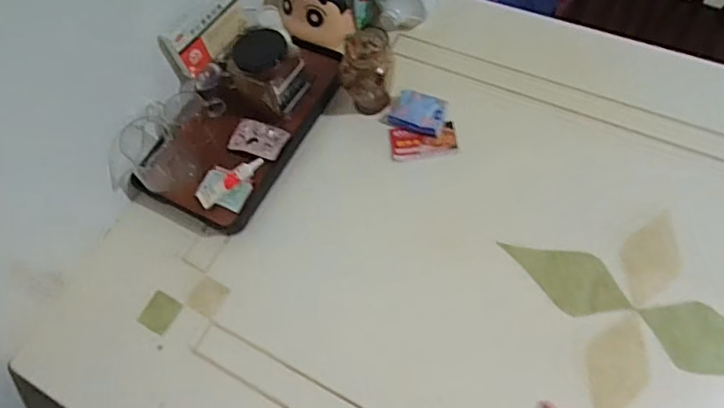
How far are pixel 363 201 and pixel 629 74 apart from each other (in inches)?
21.30

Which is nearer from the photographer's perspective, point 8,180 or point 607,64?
point 8,180

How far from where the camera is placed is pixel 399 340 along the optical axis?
631 millimetres

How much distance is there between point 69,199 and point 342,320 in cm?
43.1

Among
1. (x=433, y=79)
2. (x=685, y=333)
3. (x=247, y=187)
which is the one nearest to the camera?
(x=685, y=333)

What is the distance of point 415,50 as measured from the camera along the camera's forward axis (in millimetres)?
825

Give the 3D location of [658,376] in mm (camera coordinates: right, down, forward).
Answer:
(321, 186, 557)

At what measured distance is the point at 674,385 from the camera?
0.55 metres

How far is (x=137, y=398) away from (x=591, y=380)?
510 mm

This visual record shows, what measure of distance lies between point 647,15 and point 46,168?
140.2cm

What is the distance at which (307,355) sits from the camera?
0.62 meters

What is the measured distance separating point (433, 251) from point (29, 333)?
0.52m

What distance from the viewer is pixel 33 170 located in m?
0.72

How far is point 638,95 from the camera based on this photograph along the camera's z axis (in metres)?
0.88

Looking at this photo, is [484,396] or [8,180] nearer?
[484,396]

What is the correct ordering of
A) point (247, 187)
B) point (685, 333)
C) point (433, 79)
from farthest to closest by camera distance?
1. point (433, 79)
2. point (247, 187)
3. point (685, 333)

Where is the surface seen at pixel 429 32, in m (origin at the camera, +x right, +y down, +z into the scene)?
(0.113, -0.285, 0.857)

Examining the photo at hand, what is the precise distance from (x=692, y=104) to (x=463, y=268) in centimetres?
50.3

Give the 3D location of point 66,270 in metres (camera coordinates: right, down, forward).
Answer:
(-0.398, 0.089, 0.693)

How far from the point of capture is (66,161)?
74.3cm

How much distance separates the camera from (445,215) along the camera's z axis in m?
0.67

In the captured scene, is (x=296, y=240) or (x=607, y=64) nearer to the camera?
(x=296, y=240)

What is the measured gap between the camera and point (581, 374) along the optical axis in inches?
22.29
